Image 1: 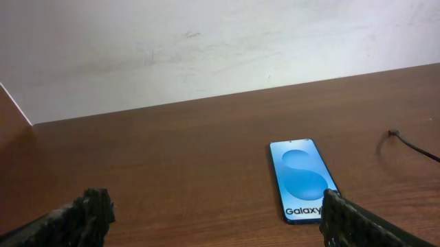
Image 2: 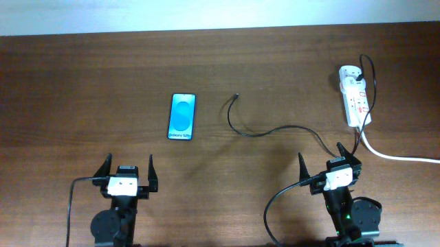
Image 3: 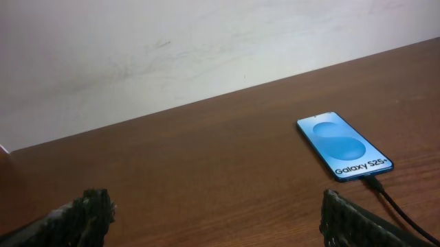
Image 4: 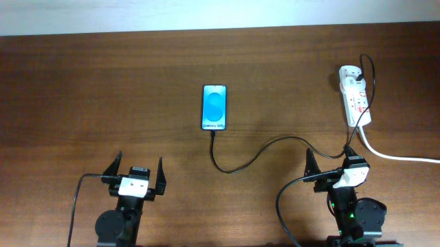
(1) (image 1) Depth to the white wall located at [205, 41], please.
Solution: 56.1 cm
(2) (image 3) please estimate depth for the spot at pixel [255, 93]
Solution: 59.1 cm
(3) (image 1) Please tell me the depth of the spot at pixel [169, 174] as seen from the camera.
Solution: 37.5 cm
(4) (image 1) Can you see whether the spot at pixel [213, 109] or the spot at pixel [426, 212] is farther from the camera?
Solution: the spot at pixel [213, 109]
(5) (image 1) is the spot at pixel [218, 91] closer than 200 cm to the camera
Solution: yes
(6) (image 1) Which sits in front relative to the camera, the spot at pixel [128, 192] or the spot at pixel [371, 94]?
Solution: the spot at pixel [128, 192]
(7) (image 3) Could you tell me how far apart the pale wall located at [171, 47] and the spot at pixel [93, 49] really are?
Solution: 18.9 cm
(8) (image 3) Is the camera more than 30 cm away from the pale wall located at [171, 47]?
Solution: yes
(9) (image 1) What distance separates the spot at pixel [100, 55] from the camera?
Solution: 57.1 cm
